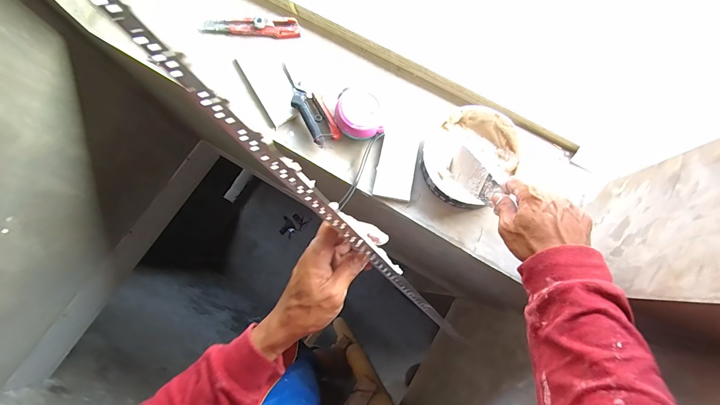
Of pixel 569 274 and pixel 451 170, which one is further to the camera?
pixel 451 170

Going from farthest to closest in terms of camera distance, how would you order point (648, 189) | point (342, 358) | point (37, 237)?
1. point (342, 358)
2. point (37, 237)
3. point (648, 189)

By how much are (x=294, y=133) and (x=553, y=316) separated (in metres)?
0.425

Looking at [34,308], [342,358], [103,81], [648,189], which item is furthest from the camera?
[342,358]

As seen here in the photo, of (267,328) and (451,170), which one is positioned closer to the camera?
(267,328)

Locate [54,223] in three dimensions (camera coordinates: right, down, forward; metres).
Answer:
(-0.766, 0.052, 0.832)

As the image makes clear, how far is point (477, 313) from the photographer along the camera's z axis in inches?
33.67

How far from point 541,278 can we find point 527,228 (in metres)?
0.050

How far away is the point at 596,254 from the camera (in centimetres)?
31.6

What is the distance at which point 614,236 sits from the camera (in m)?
0.385

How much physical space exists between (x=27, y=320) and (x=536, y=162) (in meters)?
1.389

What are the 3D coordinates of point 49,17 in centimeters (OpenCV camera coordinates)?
(-54.6, -32.6, 58.4)

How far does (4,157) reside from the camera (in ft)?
2.109

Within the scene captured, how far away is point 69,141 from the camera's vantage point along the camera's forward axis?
73.8cm

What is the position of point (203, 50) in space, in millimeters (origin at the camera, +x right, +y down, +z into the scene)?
(-264, -256, 558)

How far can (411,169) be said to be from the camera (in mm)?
508

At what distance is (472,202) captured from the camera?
458mm

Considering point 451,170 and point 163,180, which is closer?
point 451,170

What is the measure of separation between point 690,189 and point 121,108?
1022 mm

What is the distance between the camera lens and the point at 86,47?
0.654 meters

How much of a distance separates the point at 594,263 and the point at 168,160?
1.111 m

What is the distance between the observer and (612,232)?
1.290 feet

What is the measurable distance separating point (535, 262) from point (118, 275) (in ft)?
4.274
